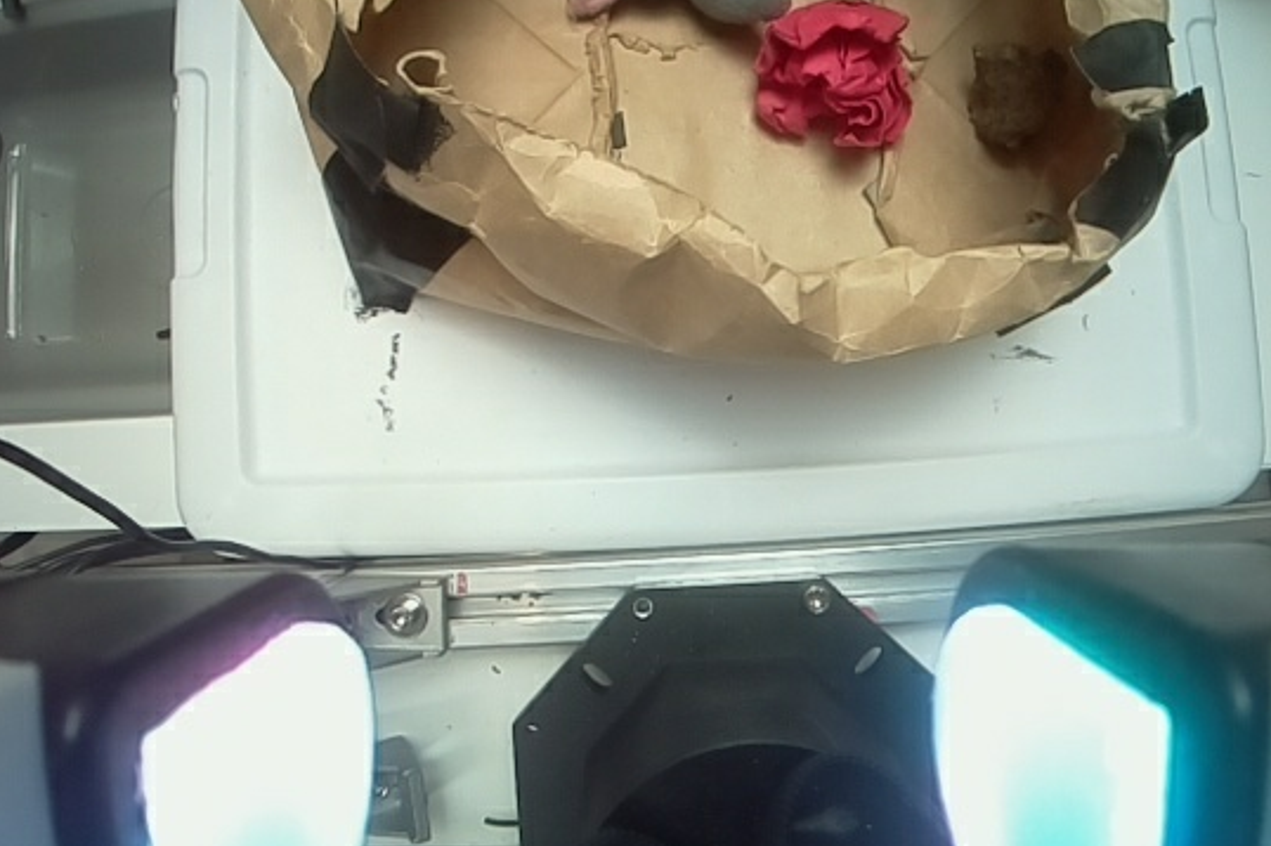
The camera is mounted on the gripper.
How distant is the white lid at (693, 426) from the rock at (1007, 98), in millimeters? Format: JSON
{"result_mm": 163}
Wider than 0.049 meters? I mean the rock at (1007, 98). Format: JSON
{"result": false}
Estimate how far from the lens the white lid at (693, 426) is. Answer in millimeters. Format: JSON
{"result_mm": 292}
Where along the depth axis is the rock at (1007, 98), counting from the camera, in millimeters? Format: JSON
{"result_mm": 272}
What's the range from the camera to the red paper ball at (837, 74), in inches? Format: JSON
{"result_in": 10.3}
